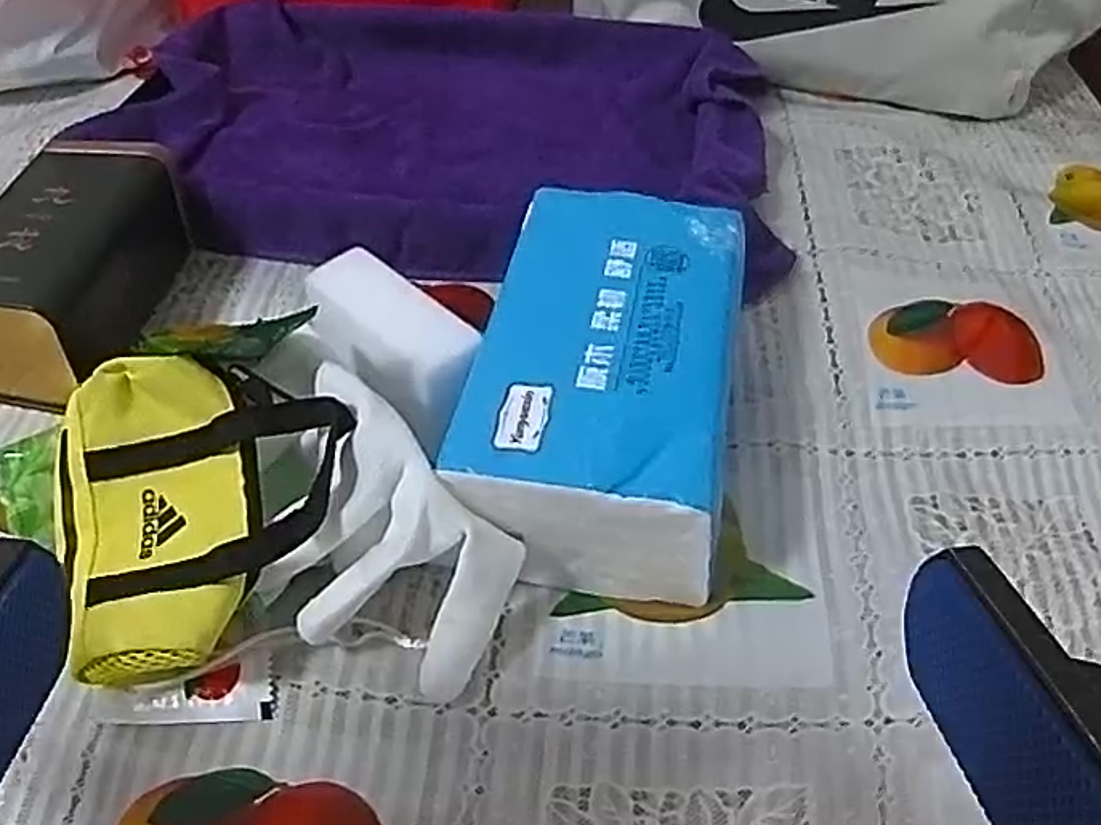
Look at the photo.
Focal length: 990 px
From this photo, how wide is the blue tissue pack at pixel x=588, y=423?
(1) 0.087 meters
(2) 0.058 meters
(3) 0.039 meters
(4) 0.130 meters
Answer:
(1) 0.087 meters
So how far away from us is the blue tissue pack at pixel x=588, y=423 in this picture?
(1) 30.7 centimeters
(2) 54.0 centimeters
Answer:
(1) 30.7 centimeters
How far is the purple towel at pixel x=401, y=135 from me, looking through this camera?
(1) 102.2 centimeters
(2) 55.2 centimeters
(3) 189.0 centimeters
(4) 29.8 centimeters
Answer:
(2) 55.2 centimeters
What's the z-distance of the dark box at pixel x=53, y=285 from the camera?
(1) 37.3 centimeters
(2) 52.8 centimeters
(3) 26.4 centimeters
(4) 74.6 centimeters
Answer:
(1) 37.3 centimeters
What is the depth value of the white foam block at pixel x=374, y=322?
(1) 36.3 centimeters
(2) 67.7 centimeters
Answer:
(1) 36.3 centimeters
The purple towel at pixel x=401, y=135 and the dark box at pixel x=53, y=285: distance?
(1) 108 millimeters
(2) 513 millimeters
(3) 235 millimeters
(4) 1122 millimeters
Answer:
(3) 235 millimeters
